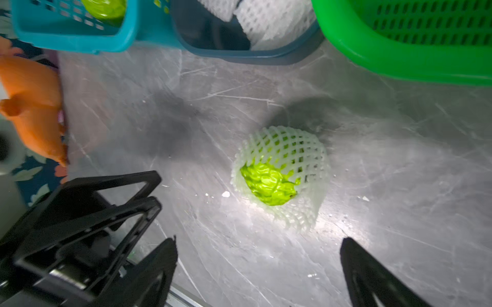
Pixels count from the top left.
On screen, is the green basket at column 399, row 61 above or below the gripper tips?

above

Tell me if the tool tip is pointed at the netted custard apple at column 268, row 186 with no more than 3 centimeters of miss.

yes

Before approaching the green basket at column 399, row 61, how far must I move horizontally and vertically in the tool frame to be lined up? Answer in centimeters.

7.4 centimeters right / 8.6 centimeters up

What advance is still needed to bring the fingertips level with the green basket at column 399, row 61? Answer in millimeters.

36 millimeters

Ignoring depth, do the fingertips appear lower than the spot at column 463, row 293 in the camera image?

no

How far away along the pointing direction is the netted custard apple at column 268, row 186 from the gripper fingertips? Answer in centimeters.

6.1 centimeters

